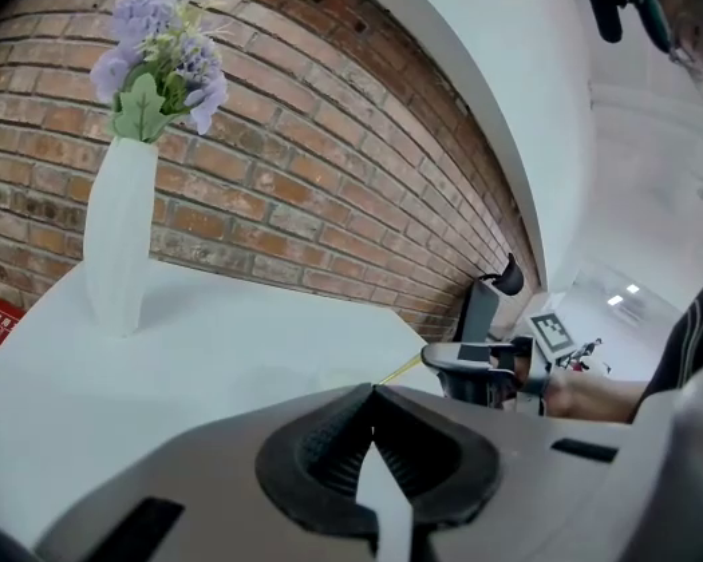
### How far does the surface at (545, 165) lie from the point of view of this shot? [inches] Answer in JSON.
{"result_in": 22.6}

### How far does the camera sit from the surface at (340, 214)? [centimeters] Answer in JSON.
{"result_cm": 47.9}

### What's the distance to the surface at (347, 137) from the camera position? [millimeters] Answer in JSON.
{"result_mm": 396}

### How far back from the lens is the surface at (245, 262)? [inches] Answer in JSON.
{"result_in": 16.9}

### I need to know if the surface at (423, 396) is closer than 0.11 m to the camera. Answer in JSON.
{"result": true}

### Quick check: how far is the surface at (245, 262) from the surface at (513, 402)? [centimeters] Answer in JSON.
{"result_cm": 52.7}

